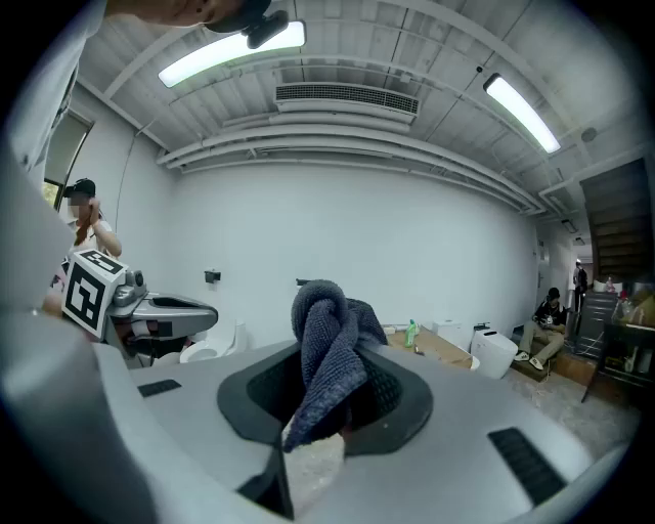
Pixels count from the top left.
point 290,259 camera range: 1.63 m
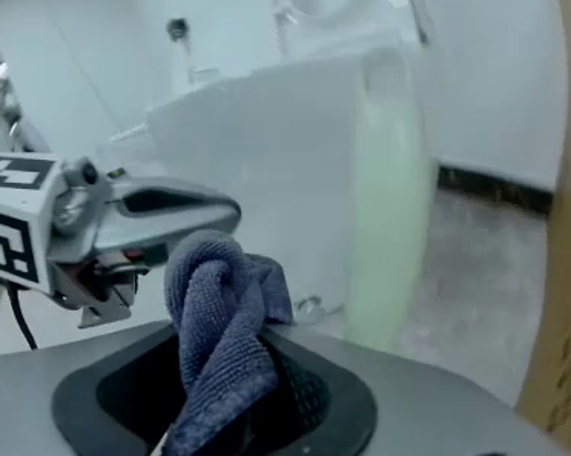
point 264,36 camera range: 0.91 m
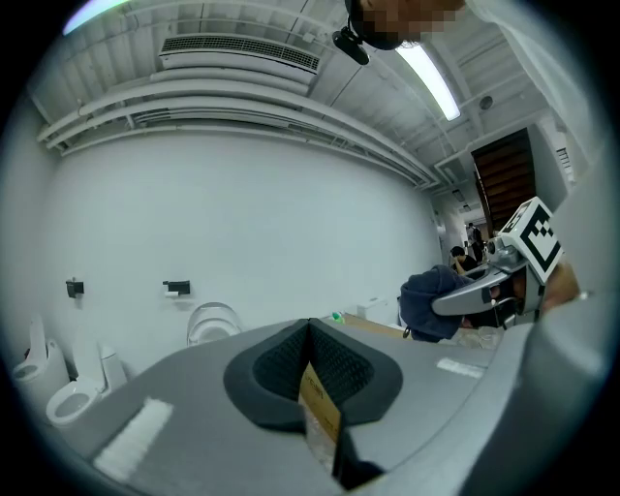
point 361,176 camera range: 1.83 m
